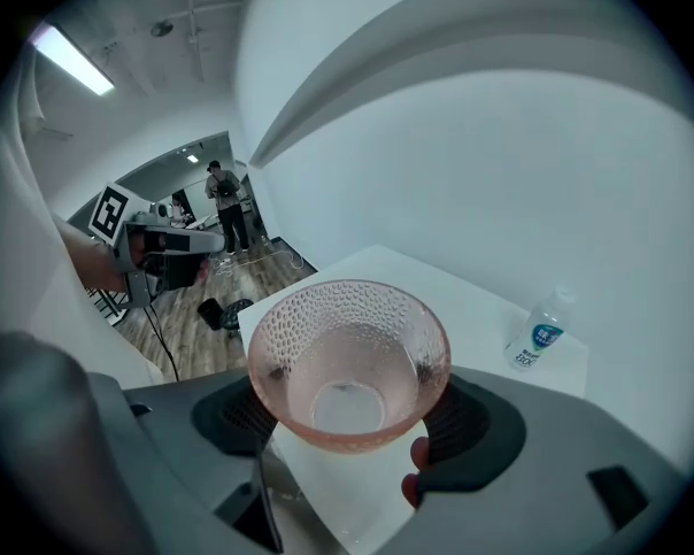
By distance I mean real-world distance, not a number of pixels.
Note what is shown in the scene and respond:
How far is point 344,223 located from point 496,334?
3.018 ft

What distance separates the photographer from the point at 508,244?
347mm

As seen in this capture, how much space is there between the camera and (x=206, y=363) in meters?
1.220

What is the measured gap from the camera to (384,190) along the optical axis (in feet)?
2.116

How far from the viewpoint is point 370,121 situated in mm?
528

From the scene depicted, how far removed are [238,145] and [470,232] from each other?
11.602ft

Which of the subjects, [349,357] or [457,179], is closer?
[349,357]

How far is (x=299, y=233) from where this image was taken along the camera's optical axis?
1.978m

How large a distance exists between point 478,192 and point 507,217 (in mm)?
98

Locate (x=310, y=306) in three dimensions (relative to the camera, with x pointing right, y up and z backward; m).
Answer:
(-0.019, -0.015, -0.091)

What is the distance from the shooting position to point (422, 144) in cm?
42.7

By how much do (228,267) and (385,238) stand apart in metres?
3.040

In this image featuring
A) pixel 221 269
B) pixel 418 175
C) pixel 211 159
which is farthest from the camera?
pixel 211 159

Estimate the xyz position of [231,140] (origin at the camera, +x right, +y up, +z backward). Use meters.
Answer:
(-1.924, 2.266, -2.161)

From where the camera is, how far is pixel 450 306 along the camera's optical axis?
404mm

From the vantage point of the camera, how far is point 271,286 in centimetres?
206.1

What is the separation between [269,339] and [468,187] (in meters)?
0.543

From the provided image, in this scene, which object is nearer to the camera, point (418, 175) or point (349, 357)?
point (349, 357)

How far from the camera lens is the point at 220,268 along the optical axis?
281.0 cm

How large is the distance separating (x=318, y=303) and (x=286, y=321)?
0.063ft

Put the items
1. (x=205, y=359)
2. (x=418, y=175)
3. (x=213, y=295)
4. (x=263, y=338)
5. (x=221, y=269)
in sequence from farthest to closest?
(x=221, y=269) → (x=213, y=295) → (x=205, y=359) → (x=418, y=175) → (x=263, y=338)

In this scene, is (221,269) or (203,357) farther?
(221,269)

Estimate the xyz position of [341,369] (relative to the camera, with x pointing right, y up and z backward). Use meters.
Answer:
(-0.003, -0.055, -0.097)
